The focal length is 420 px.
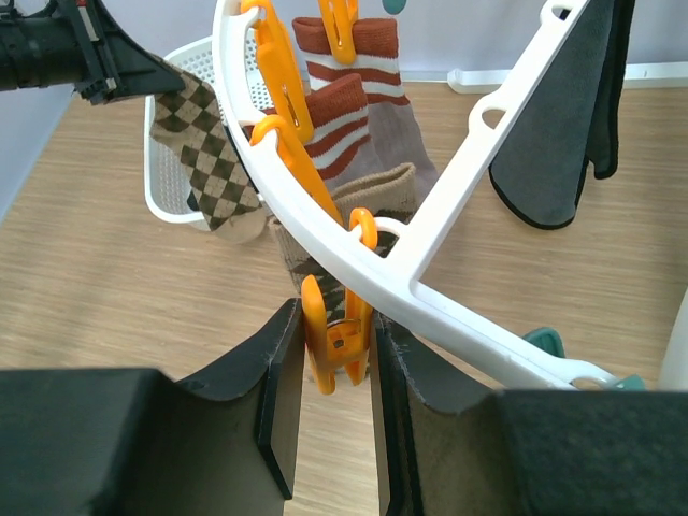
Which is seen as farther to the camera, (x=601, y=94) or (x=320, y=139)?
(x=601, y=94)

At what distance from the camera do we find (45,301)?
0.67 m

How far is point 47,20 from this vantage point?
37.1 cm

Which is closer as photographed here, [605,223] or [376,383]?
[376,383]

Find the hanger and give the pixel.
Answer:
(430, 290)

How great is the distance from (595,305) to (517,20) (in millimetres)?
413

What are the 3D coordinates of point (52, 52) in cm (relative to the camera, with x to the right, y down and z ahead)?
(-26.1, -18.3, 37.1)

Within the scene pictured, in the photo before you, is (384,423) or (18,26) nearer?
(384,423)

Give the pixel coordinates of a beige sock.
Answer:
[382, 188]

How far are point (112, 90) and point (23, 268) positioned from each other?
0.48m

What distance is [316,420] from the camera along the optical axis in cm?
52.0

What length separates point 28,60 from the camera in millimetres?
361

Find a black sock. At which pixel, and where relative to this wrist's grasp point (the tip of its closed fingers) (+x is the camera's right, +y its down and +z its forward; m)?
(559, 140), offset (0.196, -0.124, 0.228)

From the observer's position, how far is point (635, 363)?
0.47 metres

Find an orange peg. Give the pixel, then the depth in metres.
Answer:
(333,333), 0.135 metres

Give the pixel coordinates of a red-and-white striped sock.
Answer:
(344, 118)

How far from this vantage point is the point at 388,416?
89mm

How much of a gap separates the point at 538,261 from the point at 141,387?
57.2 cm

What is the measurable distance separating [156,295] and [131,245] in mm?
109

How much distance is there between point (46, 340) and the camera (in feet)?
2.11

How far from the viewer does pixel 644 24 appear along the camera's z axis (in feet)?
1.85

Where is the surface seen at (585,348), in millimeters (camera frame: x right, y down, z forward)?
(282, 107, 491)
